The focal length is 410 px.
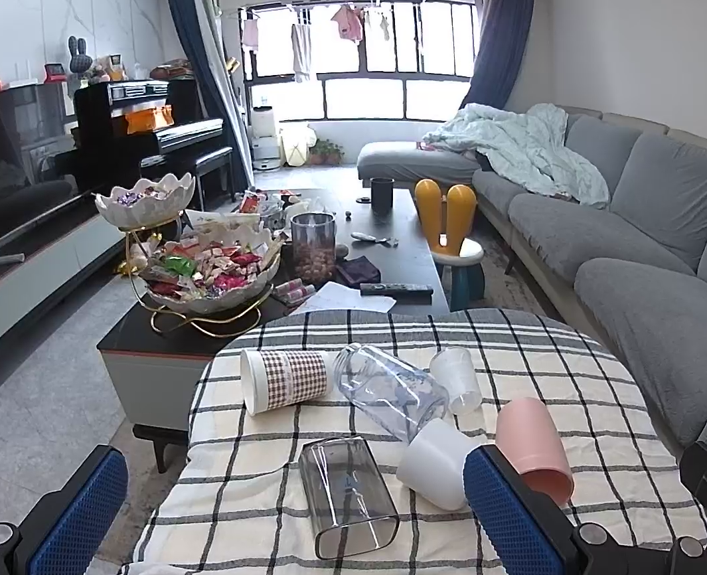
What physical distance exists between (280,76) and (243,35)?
2.169 feet

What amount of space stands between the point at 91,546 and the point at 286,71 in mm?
4762

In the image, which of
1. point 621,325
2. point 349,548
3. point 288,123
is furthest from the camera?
point 288,123

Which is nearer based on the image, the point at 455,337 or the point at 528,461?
the point at 528,461

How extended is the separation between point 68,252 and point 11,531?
1966 millimetres

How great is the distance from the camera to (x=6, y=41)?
120.6 cm

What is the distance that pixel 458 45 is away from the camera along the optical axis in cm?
392.8

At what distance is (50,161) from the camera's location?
66.74 inches

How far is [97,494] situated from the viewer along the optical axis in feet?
0.238

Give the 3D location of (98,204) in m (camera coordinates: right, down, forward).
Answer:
(-0.445, -0.160, 0.615)

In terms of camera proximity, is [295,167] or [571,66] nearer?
[571,66]

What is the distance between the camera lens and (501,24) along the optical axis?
2713 mm

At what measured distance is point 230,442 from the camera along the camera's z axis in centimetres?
38.8

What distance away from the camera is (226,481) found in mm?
343

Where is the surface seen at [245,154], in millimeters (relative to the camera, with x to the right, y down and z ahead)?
(-898, -1175, 3334)

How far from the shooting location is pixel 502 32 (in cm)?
274.9

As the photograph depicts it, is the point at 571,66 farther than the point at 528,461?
Yes

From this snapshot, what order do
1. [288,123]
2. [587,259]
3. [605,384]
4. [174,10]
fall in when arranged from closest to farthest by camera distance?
1. [605,384]
2. [587,259]
3. [174,10]
4. [288,123]

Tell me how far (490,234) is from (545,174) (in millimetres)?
558

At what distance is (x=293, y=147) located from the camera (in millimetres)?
4564

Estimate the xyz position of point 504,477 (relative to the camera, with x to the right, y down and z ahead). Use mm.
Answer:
(38, 45, 87)

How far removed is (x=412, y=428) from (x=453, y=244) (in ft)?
3.901
